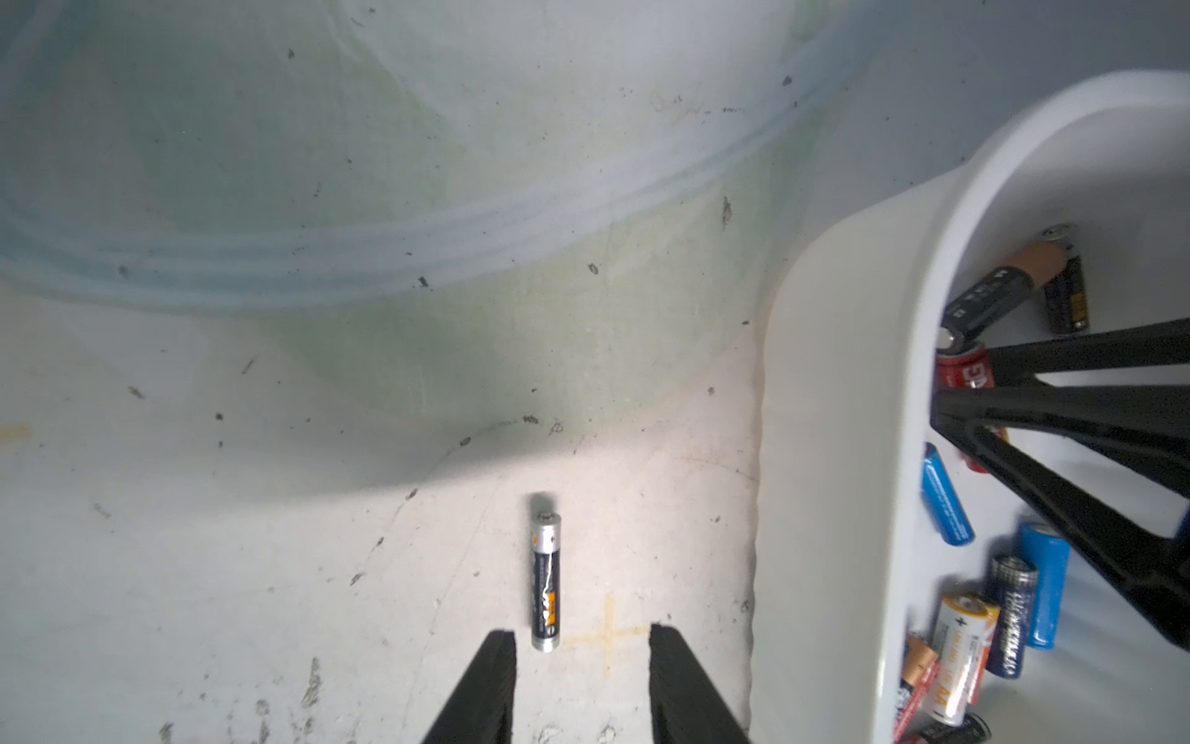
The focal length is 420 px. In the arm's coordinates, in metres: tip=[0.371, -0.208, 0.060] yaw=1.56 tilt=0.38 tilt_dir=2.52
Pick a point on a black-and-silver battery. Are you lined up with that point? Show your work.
Black-and-silver battery: at (545, 583)
Spot straight below the gripper: (557, 543)
Error right in the picture ~ -0.004 m
Error up in the picture ~ -0.013 m
Picture right, in the arm's axes = (cos(yaw), sin(yaw)) = (cos(1.56), sin(1.56)) = (0.011, 1.000)
Picture up, in the arm's axes = (-sin(yaw), cos(yaw)) = (-1.000, 0.011)
Move = error right * picture right + error up * picture up = -0.004 * (0.011, 1.000) + (-0.013) * (-1.000, 0.011) = (0.013, -0.004) m
Goal = tip + move = (0.371, -0.208) + (0.013, -0.004) = (0.384, -0.212) m
Length of the move = sqrt(0.013**2 + (-0.004)**2) = 0.014 m
Lined up (within 0.02 m)? 0.014 < 0.02, so yes
